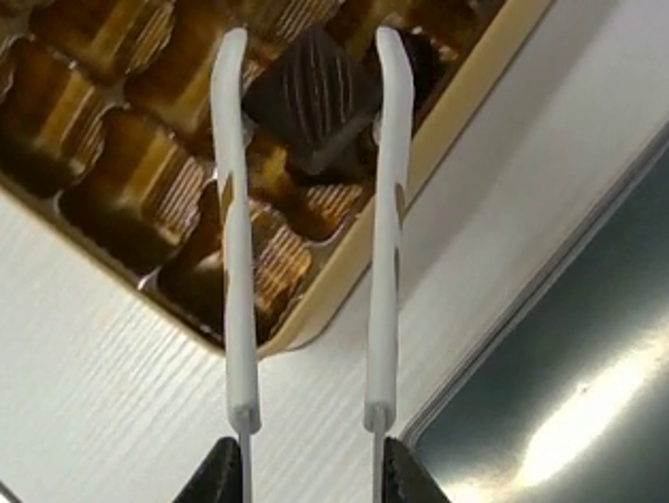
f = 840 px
Q: Would a 10 mm slot accommodate the dark diamond-shaped chocolate seen at (316, 96) widthwise?
A: no
